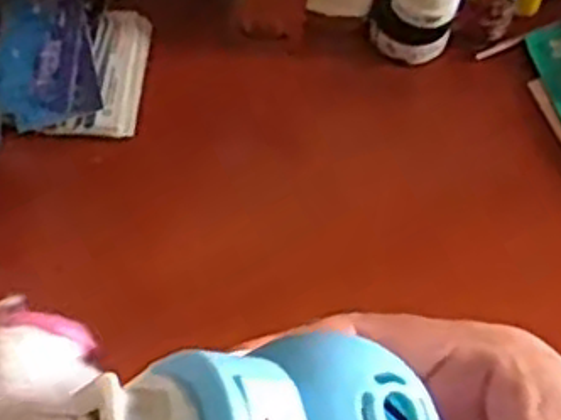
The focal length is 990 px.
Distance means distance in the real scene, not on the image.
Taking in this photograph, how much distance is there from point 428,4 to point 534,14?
0.103 meters

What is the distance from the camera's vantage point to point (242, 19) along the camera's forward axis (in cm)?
65.3

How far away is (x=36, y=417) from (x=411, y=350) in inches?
3.74

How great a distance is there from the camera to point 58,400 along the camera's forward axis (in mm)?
210

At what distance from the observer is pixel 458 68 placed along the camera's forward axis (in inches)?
26.06

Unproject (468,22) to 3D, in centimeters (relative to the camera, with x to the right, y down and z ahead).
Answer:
(12.3, -12.2, 64.6)

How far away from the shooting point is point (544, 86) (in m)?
0.651

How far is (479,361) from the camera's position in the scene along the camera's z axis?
249 millimetres

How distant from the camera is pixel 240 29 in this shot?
2.168 ft

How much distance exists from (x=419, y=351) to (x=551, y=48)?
0.457 m

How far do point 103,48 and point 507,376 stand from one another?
44.9 cm

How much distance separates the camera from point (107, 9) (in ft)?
2.149

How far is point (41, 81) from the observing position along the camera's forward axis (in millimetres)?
621

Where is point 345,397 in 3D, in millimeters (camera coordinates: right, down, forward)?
(13, 37, 193)

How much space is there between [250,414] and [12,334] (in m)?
0.059

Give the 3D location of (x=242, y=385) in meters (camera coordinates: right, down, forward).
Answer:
(-0.007, 0.033, 0.186)

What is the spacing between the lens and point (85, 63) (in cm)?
62.4
